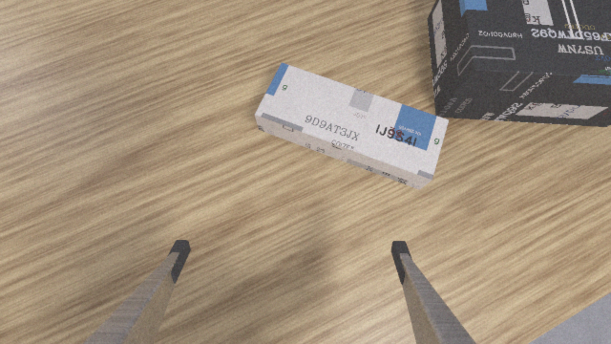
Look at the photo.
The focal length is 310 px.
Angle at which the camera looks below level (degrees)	71
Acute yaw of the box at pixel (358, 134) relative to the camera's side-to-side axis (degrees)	22
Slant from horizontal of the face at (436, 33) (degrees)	90
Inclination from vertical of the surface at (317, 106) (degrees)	90
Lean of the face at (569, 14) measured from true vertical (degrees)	90
